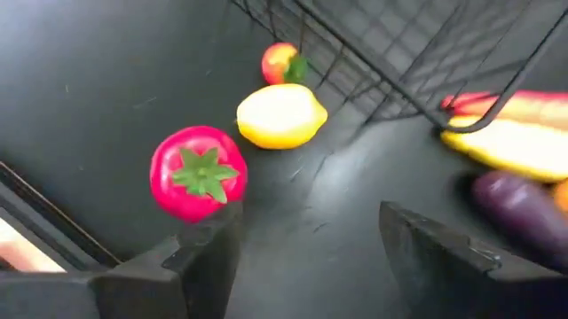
> Drawing a vertical divider line midway between the red tomato seen at (197, 171) and the small red fruit seen at (283, 61), which side of it is the small red fruit seen at (283, 61) on, right or left?
Options: right | left
right
> For an observer opposite the camera and looking at it, does the red tomato seen at (197, 171) appear to the right of the small red fruit seen at (283, 61)?
Options: no | yes
yes
